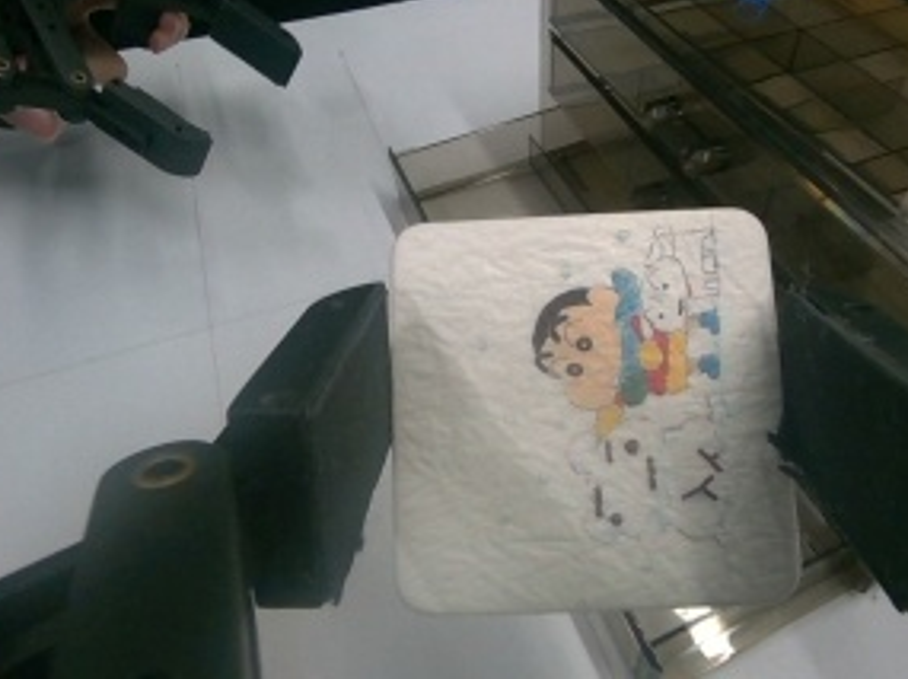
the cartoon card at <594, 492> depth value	3.7 inches
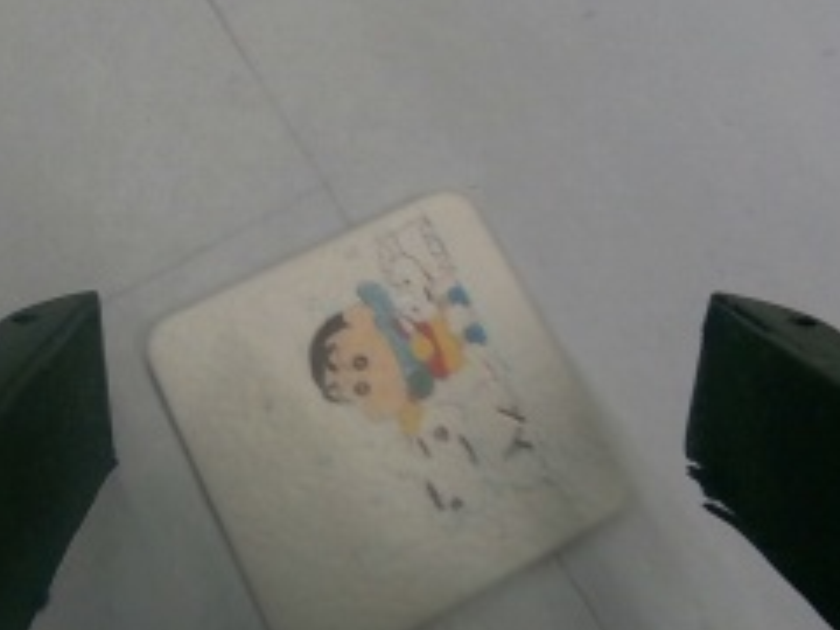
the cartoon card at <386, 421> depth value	4.5 inches
